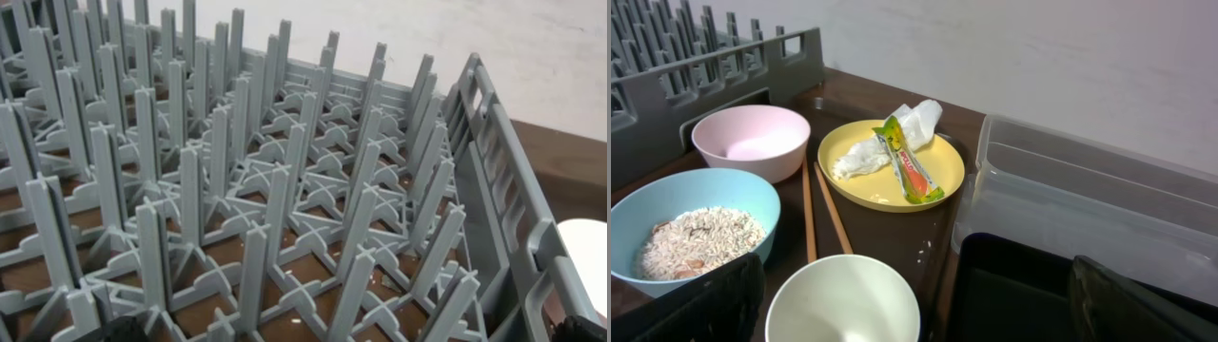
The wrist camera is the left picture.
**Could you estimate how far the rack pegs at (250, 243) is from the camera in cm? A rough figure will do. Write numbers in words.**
twenty centimetres

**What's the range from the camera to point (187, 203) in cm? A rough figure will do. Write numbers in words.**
twenty-seven centimetres

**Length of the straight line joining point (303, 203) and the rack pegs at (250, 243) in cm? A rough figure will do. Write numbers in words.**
fourteen centimetres

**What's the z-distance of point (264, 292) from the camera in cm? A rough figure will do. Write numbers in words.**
twenty-seven centimetres

